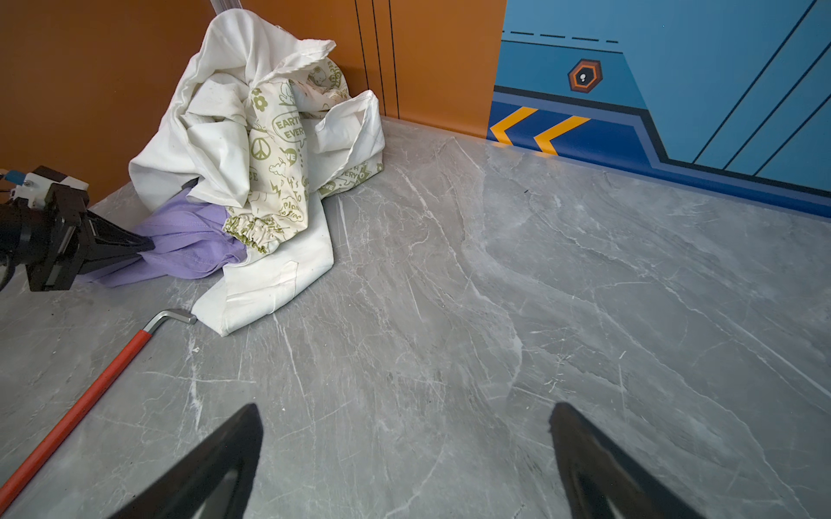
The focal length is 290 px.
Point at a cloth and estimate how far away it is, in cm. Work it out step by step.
Pixel: (194, 247)
Edge pixels: (105, 285), (225, 218)
Span in the image = sqrt((225 - 105)^2 + (285 - 218)^2) = 137 px
True span ≈ 18.2 cm
Distance = focal length * true span / span in the image = 290 * 18.2 / 137 = 38.5 cm
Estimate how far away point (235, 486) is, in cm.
8.2
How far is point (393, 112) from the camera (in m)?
0.655
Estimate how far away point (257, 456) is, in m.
0.093
